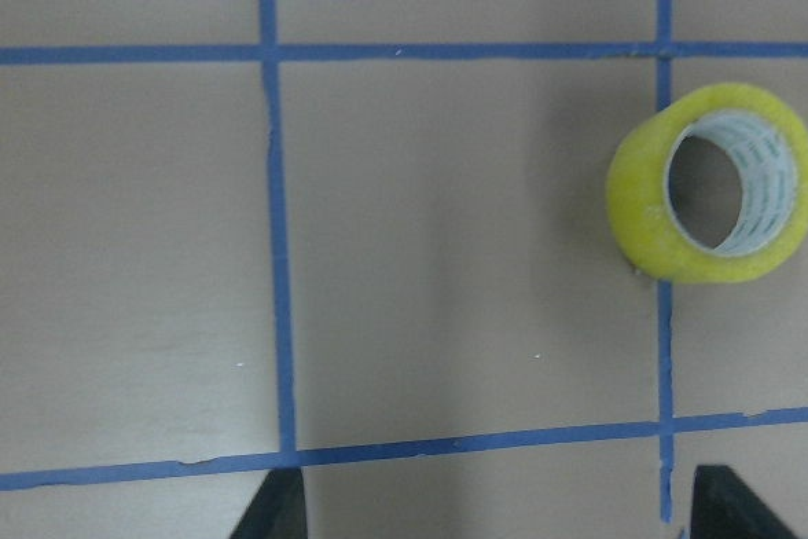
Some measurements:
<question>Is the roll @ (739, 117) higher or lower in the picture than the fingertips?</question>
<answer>higher</answer>
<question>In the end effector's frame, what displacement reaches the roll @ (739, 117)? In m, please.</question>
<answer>right 0.147 m / up 0.113 m / forward 0.237 m</answer>
